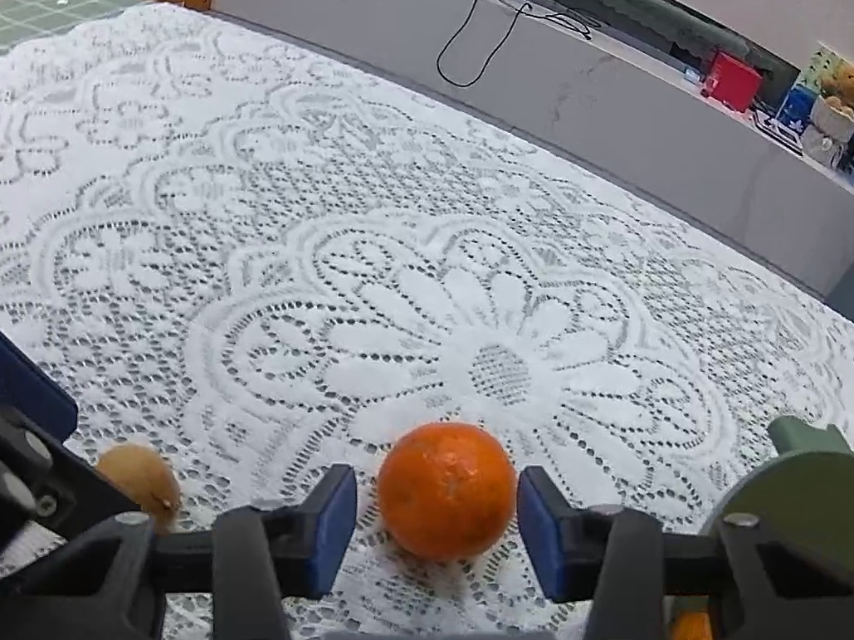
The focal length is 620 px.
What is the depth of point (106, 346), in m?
0.215
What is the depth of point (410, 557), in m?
0.193
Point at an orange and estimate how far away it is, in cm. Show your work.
Position in the image: (446, 486)
Endpoints: (446, 422), (446, 560)
Size in the image = 560 - 422 = 138 px
Real size ~ 4.2 cm
Distance = focal length * real size / size in the image = 620 * 4.2 / 138 = 18.9 cm
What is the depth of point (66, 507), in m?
0.111
